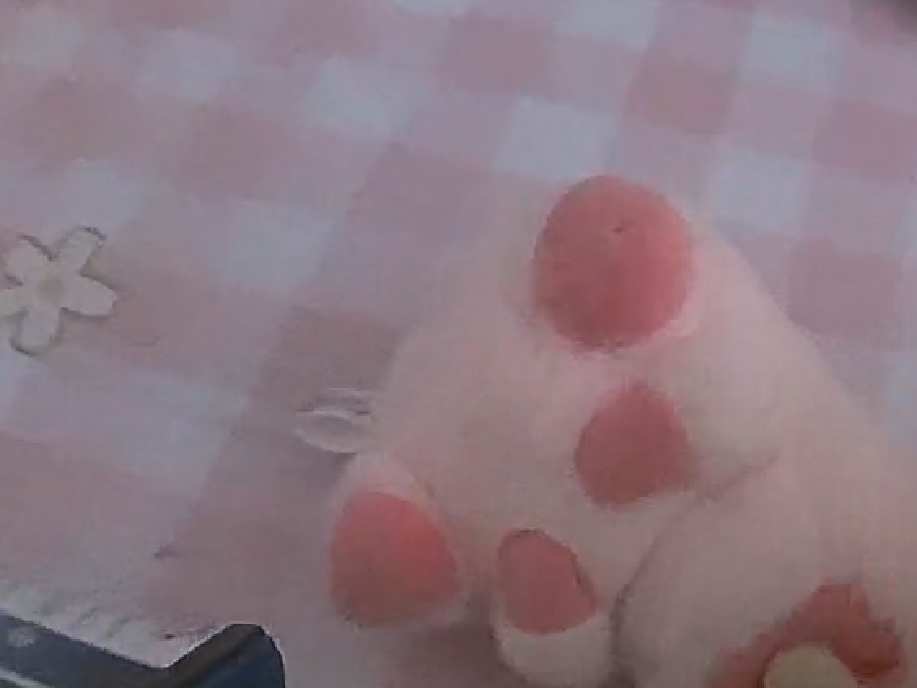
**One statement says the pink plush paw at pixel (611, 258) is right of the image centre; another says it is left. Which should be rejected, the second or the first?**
The second.

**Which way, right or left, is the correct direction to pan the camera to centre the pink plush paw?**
Right.

